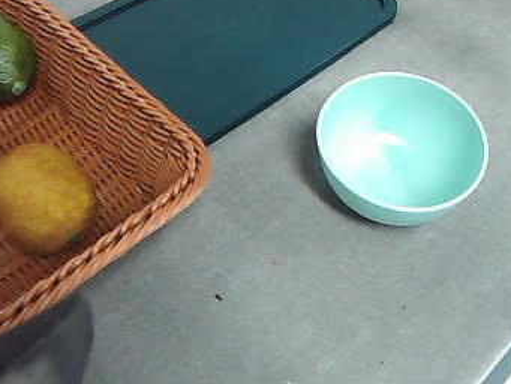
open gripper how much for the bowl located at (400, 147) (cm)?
11.8 cm.
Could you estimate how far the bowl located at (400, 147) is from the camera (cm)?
52.1 cm.
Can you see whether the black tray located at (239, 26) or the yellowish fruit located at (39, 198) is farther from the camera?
The black tray.
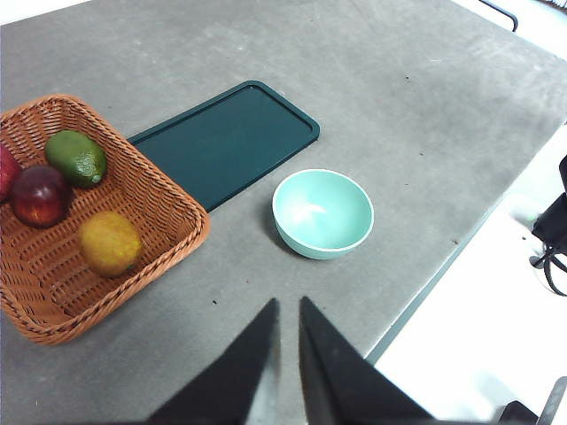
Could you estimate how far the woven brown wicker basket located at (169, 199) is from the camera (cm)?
44.4 cm.
